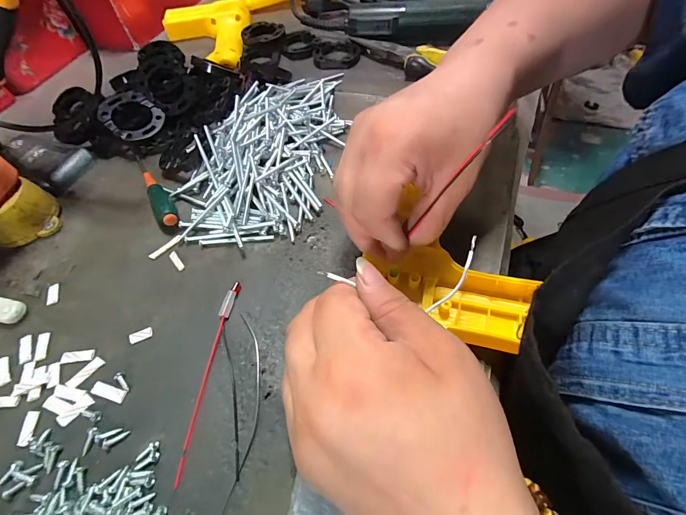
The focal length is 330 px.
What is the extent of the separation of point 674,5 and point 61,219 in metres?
0.470

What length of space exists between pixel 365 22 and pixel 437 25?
0.290 feet

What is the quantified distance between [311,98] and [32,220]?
10.94 inches

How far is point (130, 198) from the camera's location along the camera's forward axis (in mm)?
309

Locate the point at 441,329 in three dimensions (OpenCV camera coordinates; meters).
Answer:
(0.041, 0.030, 0.139)

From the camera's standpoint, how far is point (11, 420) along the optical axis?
0.690 ft

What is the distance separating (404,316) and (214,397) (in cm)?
13.9

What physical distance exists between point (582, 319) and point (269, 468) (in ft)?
0.607

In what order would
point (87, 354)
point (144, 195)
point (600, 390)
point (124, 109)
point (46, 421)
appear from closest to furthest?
1. point (600, 390)
2. point (46, 421)
3. point (87, 354)
4. point (144, 195)
5. point (124, 109)

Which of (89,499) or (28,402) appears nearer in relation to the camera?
(89,499)

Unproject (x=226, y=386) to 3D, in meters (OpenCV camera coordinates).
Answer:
(-0.074, 0.082, 0.212)

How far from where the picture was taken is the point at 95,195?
31.5cm

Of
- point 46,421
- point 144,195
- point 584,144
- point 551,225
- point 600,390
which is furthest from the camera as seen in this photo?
point 584,144

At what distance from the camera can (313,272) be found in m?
0.247

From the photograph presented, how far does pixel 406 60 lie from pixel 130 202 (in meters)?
0.329

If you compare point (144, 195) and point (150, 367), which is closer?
point (150, 367)

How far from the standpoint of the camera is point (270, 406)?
20.3cm

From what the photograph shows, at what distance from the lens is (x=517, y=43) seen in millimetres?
179

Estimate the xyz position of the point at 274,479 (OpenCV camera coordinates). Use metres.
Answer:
(-0.038, 0.123, 0.184)

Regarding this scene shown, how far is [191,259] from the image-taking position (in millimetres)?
270

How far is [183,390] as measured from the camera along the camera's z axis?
0.703ft

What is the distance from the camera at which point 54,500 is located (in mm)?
183

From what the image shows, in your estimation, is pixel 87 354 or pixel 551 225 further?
pixel 551 225
